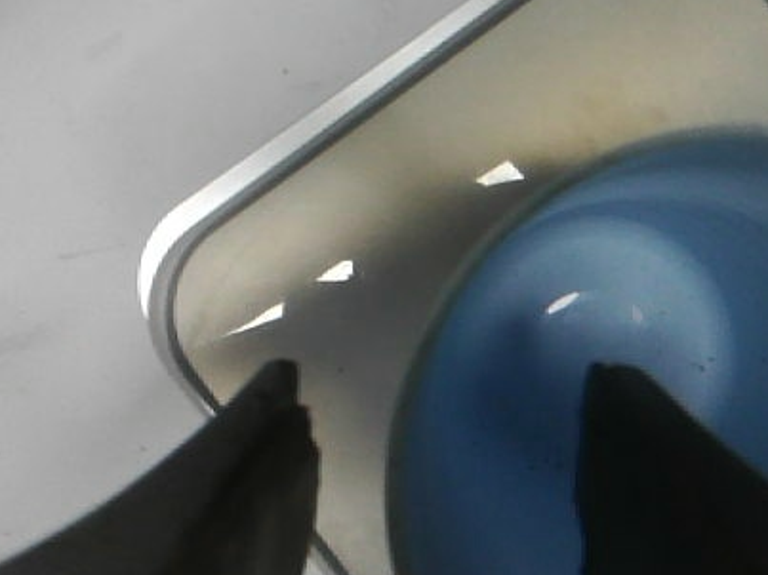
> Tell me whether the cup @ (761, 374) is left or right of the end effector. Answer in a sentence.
Measured against the claw, the cup @ (761, 374) lies right.
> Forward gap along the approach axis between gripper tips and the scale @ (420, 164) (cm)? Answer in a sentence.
The fingertips would draw level with the scale @ (420, 164) after a forward move of 7 centimetres.
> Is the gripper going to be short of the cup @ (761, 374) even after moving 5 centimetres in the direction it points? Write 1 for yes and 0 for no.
0
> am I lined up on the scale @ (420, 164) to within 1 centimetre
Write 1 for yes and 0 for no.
0
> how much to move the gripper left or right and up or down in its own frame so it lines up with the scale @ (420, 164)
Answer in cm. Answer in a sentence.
The alignment correction needed for the scale @ (420, 164) in the gripper's own frame is 1 centimetre left and 2 centimetres up.
